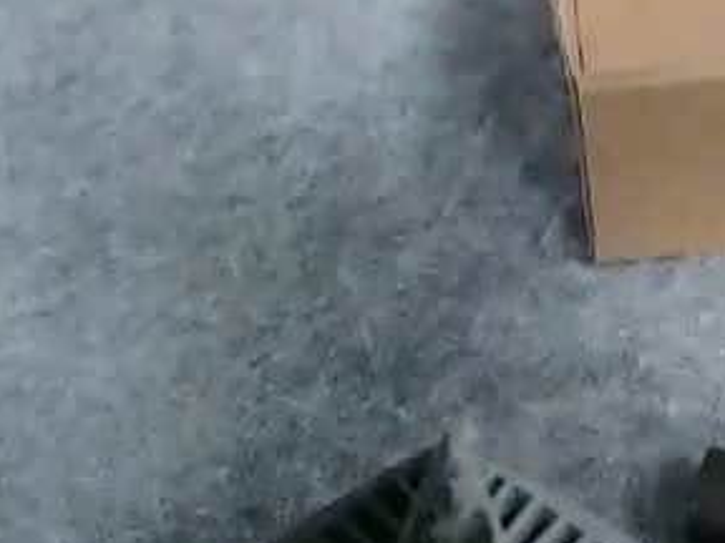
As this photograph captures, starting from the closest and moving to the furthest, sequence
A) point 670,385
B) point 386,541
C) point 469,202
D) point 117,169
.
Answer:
point 386,541, point 670,385, point 469,202, point 117,169

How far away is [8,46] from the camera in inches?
13.15

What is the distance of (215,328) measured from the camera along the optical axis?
0.822 ft

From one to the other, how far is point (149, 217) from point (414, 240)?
0.216 feet

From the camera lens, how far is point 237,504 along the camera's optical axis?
0.723 ft

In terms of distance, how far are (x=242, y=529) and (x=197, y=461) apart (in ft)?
0.063

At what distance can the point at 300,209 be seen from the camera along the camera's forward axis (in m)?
0.268

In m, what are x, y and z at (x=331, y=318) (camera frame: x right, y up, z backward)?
(-0.007, -0.010, -0.245)

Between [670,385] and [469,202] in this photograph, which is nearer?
[670,385]

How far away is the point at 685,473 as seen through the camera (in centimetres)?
20.3

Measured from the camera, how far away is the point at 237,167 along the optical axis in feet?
0.927

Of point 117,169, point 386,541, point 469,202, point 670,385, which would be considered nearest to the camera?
point 386,541

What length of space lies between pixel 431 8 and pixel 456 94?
36mm

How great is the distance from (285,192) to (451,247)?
1.80 inches

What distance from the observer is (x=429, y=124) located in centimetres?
27.8

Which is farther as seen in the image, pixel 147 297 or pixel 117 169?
pixel 117 169

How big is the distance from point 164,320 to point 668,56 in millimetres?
136

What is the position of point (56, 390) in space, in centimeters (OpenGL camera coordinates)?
(-6.4, -2.5, -24.9)

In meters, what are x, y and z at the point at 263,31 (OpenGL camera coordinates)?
(-0.027, 0.065, -0.315)

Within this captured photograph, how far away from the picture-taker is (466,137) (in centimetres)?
27.2

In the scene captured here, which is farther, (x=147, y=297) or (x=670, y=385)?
(x=147, y=297)

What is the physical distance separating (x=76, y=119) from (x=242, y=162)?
5.2 cm

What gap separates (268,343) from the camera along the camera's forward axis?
9.62 inches
